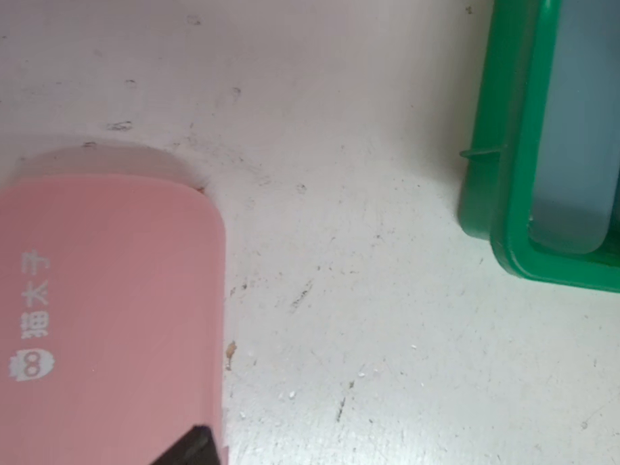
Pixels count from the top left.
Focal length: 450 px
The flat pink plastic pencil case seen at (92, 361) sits 0.18 m from the camera.
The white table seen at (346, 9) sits 0.21 m from the camera.
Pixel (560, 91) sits 0.22 m from the camera.
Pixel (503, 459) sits 0.24 m from the camera.
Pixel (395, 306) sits 0.22 m from the camera.
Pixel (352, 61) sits 0.21 m from the camera.
